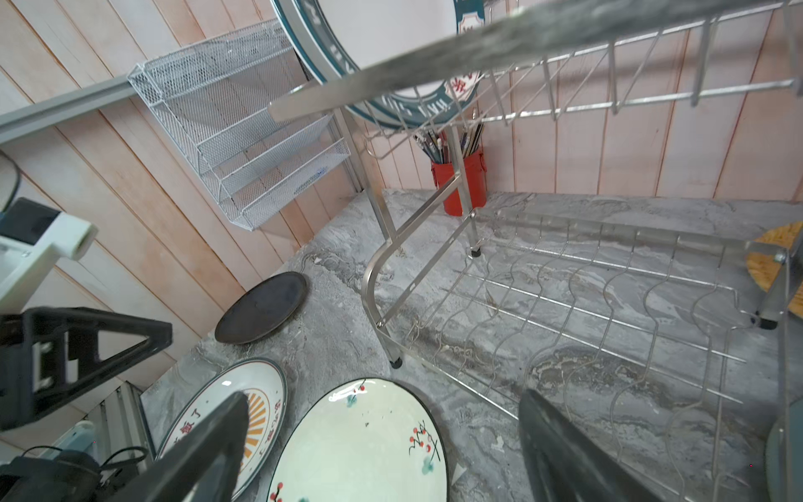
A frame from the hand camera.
(1) What is the remaining forward travel for the fingers to reach the cream floral plate at pixel (364, 450)? Use meters. Format: JSON
Solution: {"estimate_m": 0.12}
(2) Which way and how far, horizontally and vertically, to line the fingers up with the cream floral plate at pixel (364, 450)? Use meters. Format: JSON Count left and up as positive.
Solution: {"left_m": 0.02, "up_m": -0.25}
